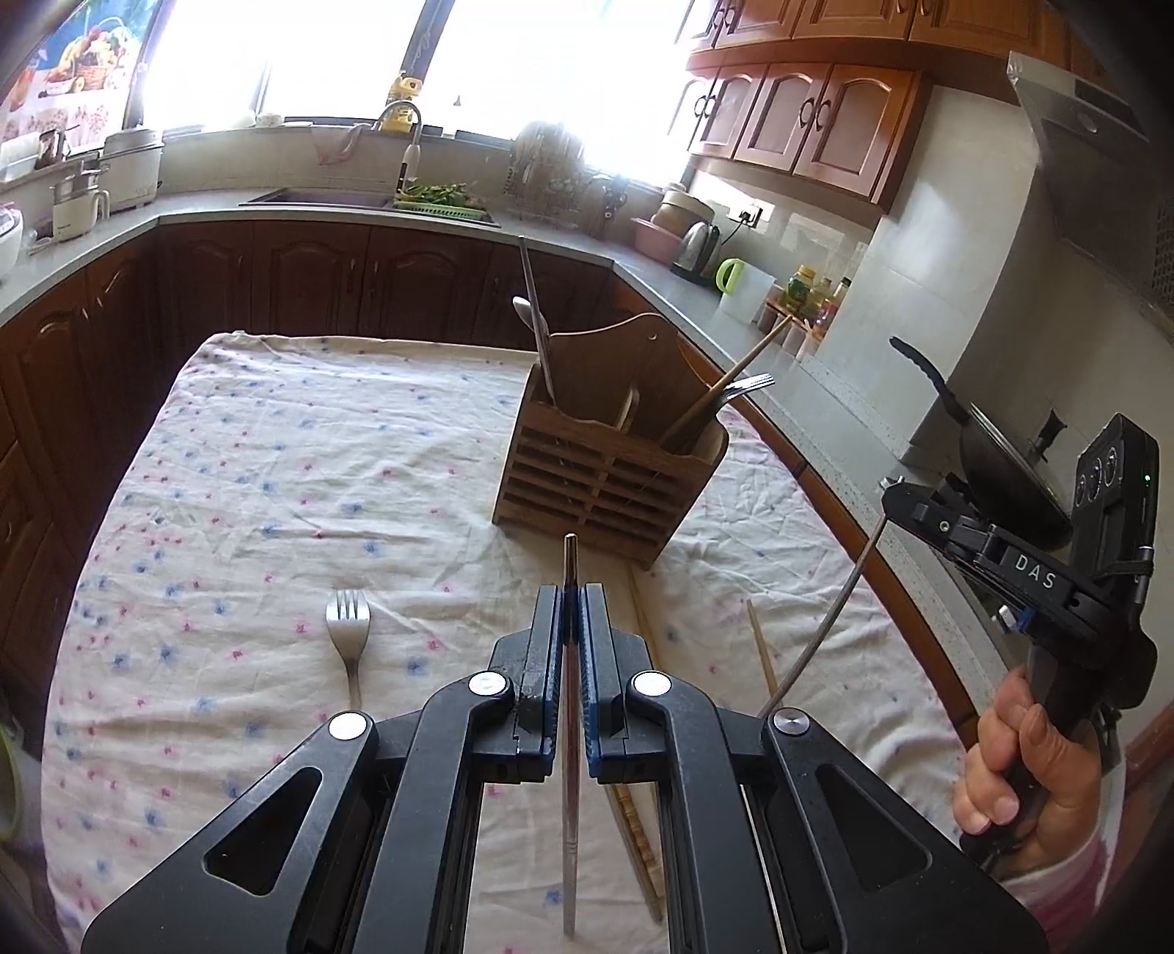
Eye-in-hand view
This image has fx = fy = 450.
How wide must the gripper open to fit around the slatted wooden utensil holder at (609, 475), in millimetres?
144 mm
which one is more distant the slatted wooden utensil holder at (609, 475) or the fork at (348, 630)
The slatted wooden utensil holder
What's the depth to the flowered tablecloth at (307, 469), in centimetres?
33.7 cm
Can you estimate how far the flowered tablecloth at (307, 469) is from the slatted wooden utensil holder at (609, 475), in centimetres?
24.7 cm
